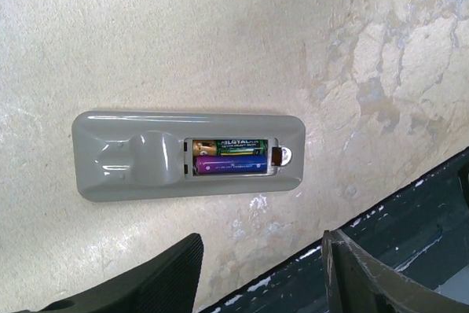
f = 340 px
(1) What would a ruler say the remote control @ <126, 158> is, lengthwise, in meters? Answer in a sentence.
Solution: In real life, the remote control @ <126, 158> is about 0.129 meters long.
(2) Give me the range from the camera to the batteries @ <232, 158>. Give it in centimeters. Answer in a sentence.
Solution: The range from the camera to the batteries @ <232, 158> is 20.0 centimeters.
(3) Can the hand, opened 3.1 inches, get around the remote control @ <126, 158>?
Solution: yes
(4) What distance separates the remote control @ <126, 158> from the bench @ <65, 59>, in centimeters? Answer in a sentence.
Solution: A string stretched from the remote control @ <126, 158> to the bench @ <65, 59> would measure 6.0 centimeters.
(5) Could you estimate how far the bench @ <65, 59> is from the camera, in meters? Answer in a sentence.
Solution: Relative to the camera, the bench @ <65, 59> sits at a depth of 0.174 meters.
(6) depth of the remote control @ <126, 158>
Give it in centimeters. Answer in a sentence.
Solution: The remote control @ <126, 158> has a depth from the camera of 17.7 centimeters.
